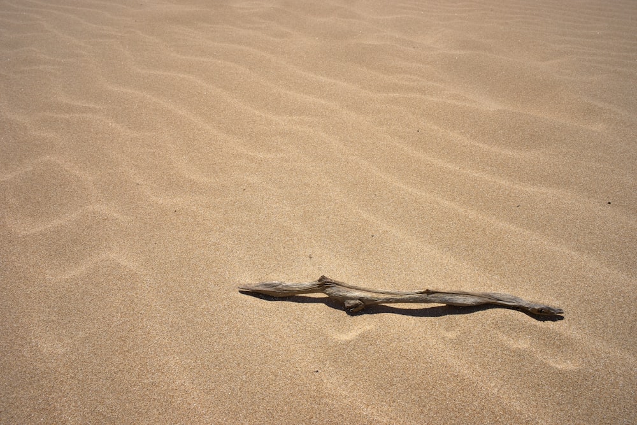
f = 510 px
dist point (222, 187) to the driftwood at (394, 296)? No need to be exact.

Looks like 38 centimetres.

dist point (91, 257) to point (276, 279)? No need to be exact.

Looks like 29 centimetres.

Quick one: depth of point (276, 279)? No need to be exact.

That's 75 centimetres.

Is point (413, 195) less than 40 centimetres out from the lens? Reply YES or NO.

NO

Checking: how far is the driftwood from my camera right now? No need to be exact.

Close to 70 centimetres.

Point (91, 257) closer than 50 centimetres to the lens? Reply YES or NO.

NO

